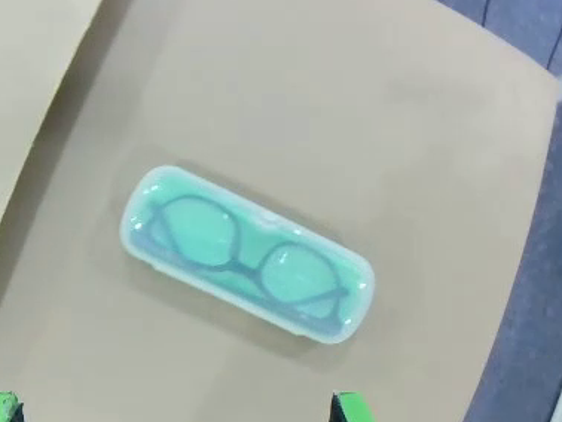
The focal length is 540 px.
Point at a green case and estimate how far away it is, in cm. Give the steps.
Position in the image: (247, 274)
Edge pixels: (130, 200), (366, 313)
Span in pixels = sqrt((366 - 130)^2 + (313 - 200)^2) = 262 px
Physical span ≈ 16.2 cm
Distance = focal length * physical span / span in pixels = 540 * 16.2 / 262 = 33.4 cm
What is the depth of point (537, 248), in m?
1.27
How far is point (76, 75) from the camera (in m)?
0.34
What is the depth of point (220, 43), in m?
0.35
